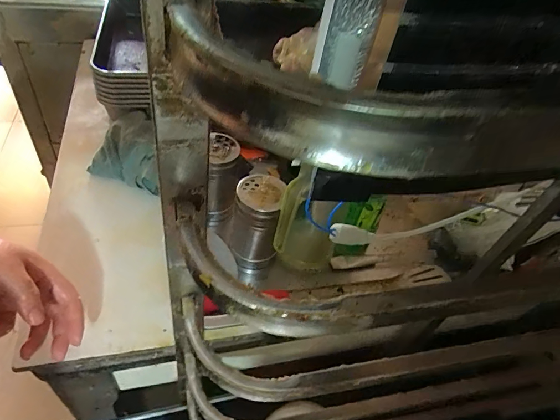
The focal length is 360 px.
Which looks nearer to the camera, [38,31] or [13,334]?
[38,31]

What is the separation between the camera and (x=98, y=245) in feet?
1.493

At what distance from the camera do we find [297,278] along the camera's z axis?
0.464 m

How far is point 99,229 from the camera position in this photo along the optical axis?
1.566 feet

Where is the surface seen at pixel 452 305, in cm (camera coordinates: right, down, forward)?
(21.6, 12.0, 48.6)

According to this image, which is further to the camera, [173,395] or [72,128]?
[72,128]

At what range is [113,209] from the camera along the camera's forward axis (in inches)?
19.71

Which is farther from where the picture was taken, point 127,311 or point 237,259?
point 237,259

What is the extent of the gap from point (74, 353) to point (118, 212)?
8.01 inches

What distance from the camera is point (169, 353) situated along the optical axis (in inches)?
15.30

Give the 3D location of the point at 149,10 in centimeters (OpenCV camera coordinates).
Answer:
(-4.5, -6.9, 12.1)

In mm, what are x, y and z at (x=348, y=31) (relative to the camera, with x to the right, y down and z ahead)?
(34, -90, 188)

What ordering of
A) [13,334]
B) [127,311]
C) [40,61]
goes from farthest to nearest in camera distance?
[13,334], [40,61], [127,311]

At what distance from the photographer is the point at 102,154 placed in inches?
21.14

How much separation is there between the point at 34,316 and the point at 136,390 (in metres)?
0.208

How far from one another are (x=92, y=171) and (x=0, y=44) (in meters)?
0.642

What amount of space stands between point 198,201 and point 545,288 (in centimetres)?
44.8

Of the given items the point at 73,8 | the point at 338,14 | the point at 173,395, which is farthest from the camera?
the point at 73,8

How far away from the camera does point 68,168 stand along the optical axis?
54.6 centimetres

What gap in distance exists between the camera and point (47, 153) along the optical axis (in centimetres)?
106.2

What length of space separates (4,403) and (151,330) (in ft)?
4.140

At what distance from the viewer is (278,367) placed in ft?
1.680

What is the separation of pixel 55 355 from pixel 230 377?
20.7 centimetres
